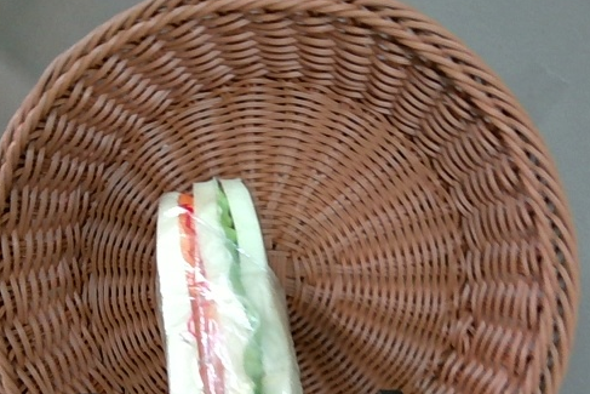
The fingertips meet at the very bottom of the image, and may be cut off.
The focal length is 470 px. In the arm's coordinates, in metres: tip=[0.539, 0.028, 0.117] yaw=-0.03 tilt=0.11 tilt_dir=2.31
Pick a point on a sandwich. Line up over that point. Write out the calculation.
Sandwich: pixel (224, 353)
Going straight down, the gripper lands at: (243, 356)
Gap right in the image ≈ -0.008 m
Gap up in the image ≈ 0.001 m
Image right, in the arm's axes = (cos(yaw), sin(yaw)) = (cos(-0.03), sin(-0.03)) = (1.000, -0.030)
Image up, in the arm's axes = (-sin(yaw), cos(yaw)) = (0.030, 1.000)
Move = gap right × image right + gap up × image up = -0.008 × (1.000, -0.030) + 0.001 × (0.030, 1.000) = (-0.008, 0.001) m
Goal = tip + move = (0.539, 0.028) + (-0.008, 0.001) = (0.531, 0.029) m
Length of the move = √((-0.008)² + 0.001²) = 0.008 m
Lined up already (within 0.02 m)? 0.008 < 0.02, so yes
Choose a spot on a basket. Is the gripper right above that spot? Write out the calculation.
Basket: pixel (427, 209)
Going straight down, the gripper lands at: (243, 356)
Gap right in the image ≈ 0.090 m
Gap up in the image ≈ 0.053 m
Image right, in the arm's axes = (cos(yaw), sin(yaw)) = (cos(-0.03), sin(-0.03)) = (1.000, -0.030)
Image up, in the arm's axes = (-sin(yaw), cos(yaw)) = (0.030, 1.000)
Move = gap right × image right + gap up × image up = 0.090 × (1.000, -0.030) + 0.053 × (0.030, 1.000) = (0.092, 0.050) m
Goal = tip + move = (0.539, 0.028) + (0.092, 0.050) = (0.631, 0.078) m
Length of the move = √(0.092² + 0.050²) = 0.105 m
Lined up (within 0.02 m)? 0.105 ≥ 0.02, so no
